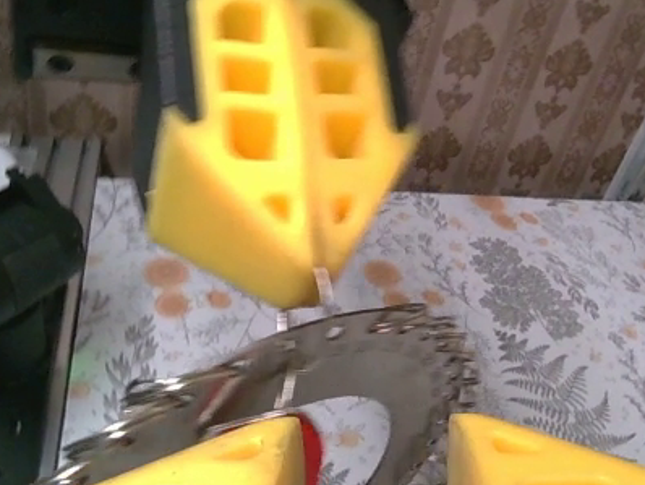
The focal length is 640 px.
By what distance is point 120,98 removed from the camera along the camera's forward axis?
688mm

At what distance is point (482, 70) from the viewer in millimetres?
751

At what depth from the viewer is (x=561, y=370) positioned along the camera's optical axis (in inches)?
22.21

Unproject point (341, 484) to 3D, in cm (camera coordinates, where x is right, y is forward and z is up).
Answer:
(1.3, 44.3, -16.5)

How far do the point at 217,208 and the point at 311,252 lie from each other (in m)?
0.019

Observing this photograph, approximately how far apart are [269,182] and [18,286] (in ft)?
1.017

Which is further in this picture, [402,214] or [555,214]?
[555,214]

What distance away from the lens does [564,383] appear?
1.812ft

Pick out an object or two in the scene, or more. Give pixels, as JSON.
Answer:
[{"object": "small red-headed silvery key", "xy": [308, 461]}]

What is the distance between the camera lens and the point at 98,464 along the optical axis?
0.117 meters

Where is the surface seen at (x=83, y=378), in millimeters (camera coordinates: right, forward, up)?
(-172, 475, -97)

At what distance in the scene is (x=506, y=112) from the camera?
797 millimetres

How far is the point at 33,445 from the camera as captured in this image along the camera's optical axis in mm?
423

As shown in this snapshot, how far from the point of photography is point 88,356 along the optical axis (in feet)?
1.611

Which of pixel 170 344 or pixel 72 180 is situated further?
pixel 72 180

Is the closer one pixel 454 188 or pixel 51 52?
pixel 51 52

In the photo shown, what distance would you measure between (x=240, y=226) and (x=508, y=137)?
0.769 metres

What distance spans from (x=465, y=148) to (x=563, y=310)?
0.908 feet
